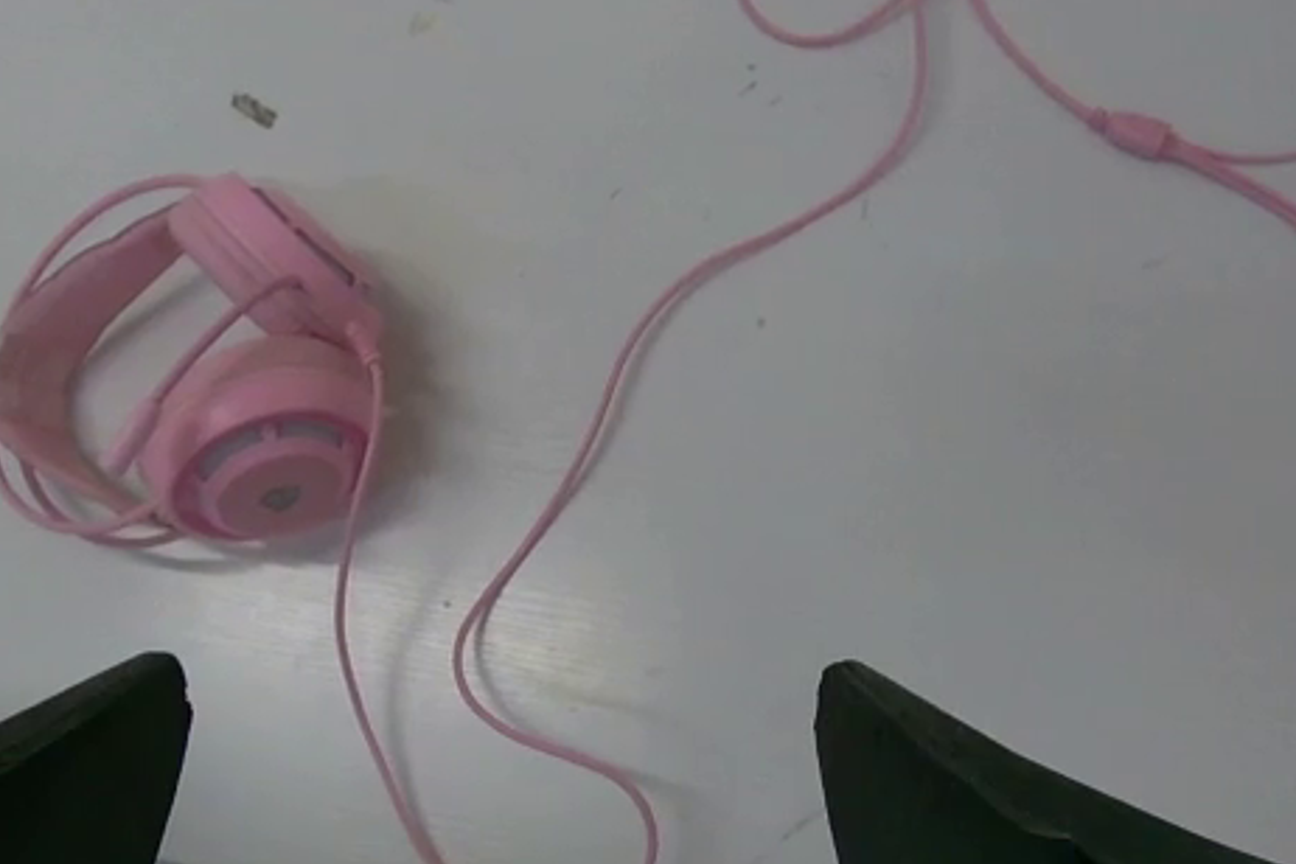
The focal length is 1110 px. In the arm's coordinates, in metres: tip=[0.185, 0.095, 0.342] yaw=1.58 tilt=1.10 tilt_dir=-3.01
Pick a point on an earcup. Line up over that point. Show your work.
Earcup: at (253, 450)
Spot straight below the gripper: (714, 749)
Offset right in the picture ~ -0.171 m
Offset up in the picture ~ 0.117 m
Picture right, in the arm's axes = (cos(yaw), sin(yaw)) = (cos(1.58), sin(1.58)) = (-0.009, 1.000)
Picture up, in the arm's axes = (-sin(yaw), cos(yaw)) = (-1.000, -0.009)
Move = offset right * picture right + offset up * picture up = -0.171 * (-0.009, 1.000) + 0.117 * (-1.000, -0.009) = (-0.115, -0.172) m
Target = tip + move = (0.185, 0.095) + (-0.115, -0.172) = (0.070, -0.077) m
Length of the move = sqrt((-0.115)**2 + (-0.172)**2) = 0.207 m
Lined up before the move (within 0.02 m)? 0.207 >= 0.02, so no
